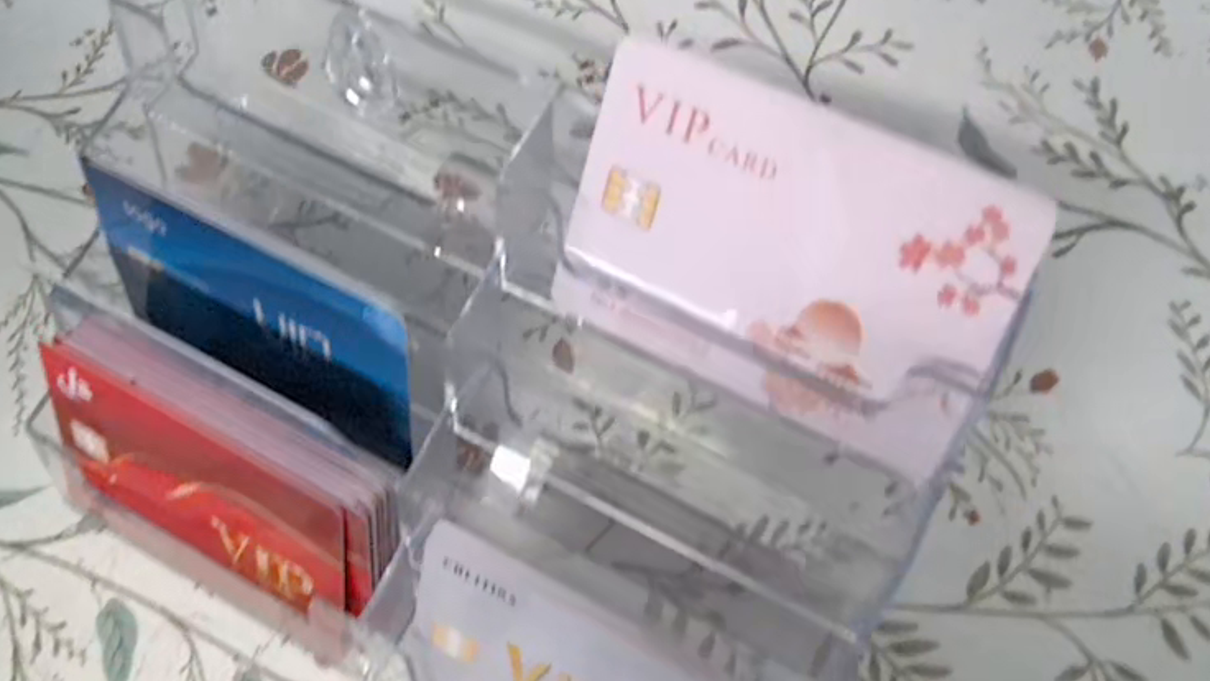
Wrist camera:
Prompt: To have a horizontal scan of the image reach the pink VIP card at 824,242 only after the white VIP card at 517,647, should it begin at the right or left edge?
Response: left

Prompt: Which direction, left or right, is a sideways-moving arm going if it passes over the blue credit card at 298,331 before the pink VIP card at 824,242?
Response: right

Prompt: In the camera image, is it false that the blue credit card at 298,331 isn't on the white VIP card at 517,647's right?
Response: no

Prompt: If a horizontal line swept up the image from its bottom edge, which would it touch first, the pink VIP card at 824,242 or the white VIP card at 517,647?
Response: the white VIP card

